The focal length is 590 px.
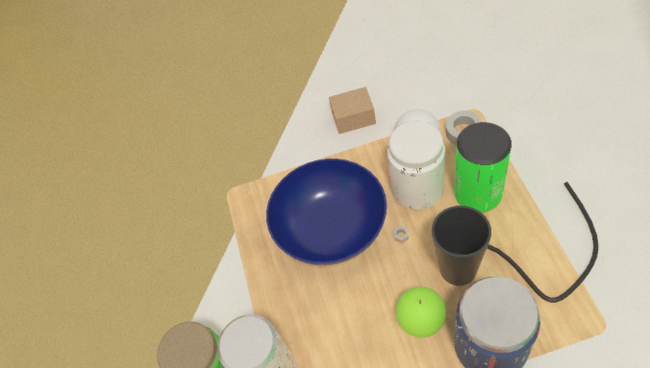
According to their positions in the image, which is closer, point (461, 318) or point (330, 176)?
point (461, 318)

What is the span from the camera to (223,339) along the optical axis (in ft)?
2.077

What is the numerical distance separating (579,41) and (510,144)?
0.347 meters

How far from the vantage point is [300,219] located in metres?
0.837

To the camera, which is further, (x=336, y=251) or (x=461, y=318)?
(x=336, y=251)

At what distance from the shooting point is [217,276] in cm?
81.5

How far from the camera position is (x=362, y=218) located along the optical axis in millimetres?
822

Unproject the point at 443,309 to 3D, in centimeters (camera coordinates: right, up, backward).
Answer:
(14.1, -15.0, -69.6)

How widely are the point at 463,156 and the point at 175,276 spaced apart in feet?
3.503

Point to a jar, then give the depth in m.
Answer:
[495, 327], 0.604 m

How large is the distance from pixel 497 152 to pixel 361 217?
213 mm

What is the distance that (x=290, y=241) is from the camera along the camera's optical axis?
806mm

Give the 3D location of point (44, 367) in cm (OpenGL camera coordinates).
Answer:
(-70.5, -46.3, -149.2)

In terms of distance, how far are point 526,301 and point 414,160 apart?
21.5 centimetres

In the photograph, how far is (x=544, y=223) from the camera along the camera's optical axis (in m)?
0.781

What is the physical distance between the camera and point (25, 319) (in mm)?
1576

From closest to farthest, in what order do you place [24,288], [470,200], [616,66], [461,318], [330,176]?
[461,318] → [470,200] → [330,176] → [616,66] → [24,288]

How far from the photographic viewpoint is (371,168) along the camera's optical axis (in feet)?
2.864

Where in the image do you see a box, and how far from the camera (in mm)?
(352, 110), 892 mm
